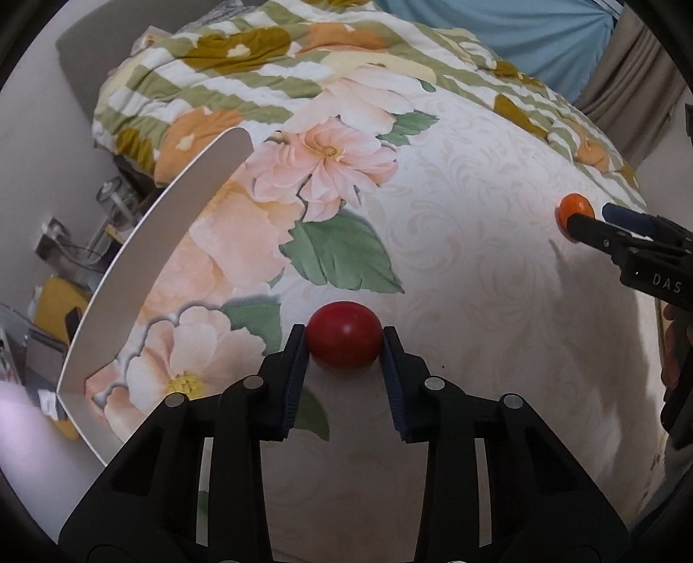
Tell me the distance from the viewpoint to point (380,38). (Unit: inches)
About 22.1 in.
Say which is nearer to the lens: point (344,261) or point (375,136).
Point (344,261).
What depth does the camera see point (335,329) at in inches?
About 4.0 in.
